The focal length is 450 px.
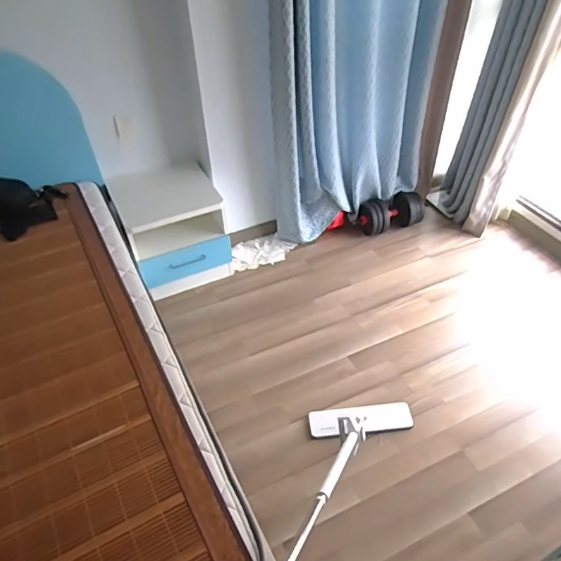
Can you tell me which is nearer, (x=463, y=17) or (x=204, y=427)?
(x=204, y=427)

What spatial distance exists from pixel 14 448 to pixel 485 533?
1.419m

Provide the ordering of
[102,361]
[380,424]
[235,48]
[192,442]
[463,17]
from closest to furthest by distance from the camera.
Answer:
[192,442]
[102,361]
[380,424]
[235,48]
[463,17]

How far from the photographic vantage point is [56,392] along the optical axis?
122.9 cm

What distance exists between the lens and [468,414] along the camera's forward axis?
1.726 m

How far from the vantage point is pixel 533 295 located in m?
2.251

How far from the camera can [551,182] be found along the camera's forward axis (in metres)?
2.483

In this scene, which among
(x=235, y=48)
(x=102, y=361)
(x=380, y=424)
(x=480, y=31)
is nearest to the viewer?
(x=102, y=361)

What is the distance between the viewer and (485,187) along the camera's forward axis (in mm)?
2448

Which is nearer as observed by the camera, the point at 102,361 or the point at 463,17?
the point at 102,361

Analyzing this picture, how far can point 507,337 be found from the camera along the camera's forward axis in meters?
2.026

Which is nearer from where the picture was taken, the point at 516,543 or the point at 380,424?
the point at 516,543

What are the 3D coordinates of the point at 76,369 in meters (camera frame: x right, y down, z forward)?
(-0.590, 0.268, 1.293)

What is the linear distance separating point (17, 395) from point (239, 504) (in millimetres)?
692

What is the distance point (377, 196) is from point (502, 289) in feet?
2.634

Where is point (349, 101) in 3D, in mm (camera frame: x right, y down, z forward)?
(312, -771, 2150)

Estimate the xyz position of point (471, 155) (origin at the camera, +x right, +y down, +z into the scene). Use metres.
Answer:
(1.006, -0.629, 2.477)

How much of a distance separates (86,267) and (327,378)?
3.321 ft

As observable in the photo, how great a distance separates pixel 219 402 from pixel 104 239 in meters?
0.752

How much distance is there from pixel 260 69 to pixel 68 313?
126.2 centimetres

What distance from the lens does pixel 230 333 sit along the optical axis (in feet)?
6.699

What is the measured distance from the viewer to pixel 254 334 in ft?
6.671

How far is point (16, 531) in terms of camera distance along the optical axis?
94.8 cm
